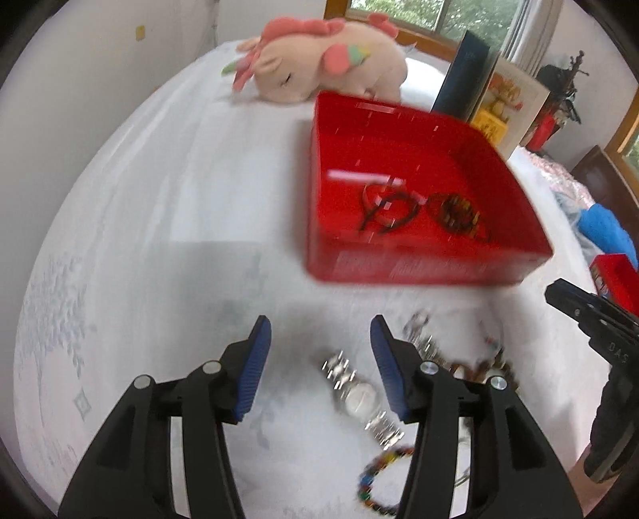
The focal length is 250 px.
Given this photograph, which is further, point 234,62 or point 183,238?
point 234,62

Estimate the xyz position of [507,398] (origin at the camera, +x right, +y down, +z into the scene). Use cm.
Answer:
(6.1, 4.4, 5.3)

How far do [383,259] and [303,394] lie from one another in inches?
4.31

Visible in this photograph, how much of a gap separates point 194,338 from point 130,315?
69mm

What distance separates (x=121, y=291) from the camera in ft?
0.559

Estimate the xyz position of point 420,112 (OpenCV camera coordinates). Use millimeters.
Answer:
(136, -205, 270)

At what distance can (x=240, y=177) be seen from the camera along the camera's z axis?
0.810 ft

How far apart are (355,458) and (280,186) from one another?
25.4 cm

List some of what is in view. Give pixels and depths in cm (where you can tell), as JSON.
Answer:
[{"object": "silver wristwatch", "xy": [357, 395], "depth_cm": 15.6}, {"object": "multicoloured bead bracelet", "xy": [380, 475]}, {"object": "red tray", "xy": [423, 272], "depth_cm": 18.1}, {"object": "pink plush unicorn", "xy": [319, 60], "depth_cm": 26.7}]

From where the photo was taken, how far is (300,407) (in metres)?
0.149

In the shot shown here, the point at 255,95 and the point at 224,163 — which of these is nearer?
the point at 224,163

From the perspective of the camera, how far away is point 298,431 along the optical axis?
0.140 meters

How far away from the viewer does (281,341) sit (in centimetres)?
17.1

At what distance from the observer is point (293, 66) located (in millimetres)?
266

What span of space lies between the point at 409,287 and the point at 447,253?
56 millimetres

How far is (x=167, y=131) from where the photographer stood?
0.292 metres

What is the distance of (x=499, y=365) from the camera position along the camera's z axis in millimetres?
169

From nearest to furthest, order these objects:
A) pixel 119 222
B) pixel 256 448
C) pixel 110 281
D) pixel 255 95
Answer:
pixel 256 448 < pixel 110 281 < pixel 119 222 < pixel 255 95
